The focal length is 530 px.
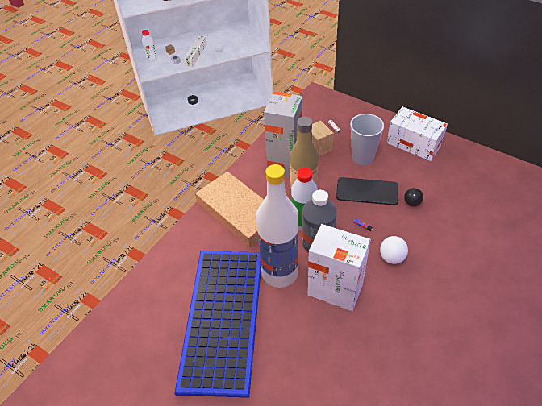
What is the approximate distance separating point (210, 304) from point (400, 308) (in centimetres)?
37.1

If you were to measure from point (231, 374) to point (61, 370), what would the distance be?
31.2 cm

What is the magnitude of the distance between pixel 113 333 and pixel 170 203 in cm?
133.7

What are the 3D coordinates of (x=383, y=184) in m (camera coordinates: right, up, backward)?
(0.263, 0.042, -1.227)

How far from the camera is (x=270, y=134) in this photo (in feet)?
3.850

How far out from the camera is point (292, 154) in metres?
1.105

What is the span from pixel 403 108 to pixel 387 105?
0.318m

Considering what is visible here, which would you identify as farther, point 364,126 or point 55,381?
point 364,126

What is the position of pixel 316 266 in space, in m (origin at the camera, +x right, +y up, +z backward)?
(0.083, -0.115, -0.962)

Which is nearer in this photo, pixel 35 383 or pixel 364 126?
pixel 35 383

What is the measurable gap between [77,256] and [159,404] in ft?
4.502

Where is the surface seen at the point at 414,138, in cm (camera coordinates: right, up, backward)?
(34.6, 15.5, -126.4)

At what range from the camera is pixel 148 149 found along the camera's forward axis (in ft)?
8.376

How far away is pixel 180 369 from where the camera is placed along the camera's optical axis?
3.134 ft

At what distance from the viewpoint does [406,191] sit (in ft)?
3.868

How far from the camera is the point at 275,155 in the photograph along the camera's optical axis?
1220 mm

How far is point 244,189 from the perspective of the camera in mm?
1197

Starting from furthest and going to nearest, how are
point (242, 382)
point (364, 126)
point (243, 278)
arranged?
point (364, 126)
point (243, 278)
point (242, 382)

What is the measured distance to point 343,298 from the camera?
1.006m

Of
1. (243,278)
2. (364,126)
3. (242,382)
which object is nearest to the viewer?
(242,382)

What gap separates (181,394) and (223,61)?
180.7 cm

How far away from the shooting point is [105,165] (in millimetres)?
2494
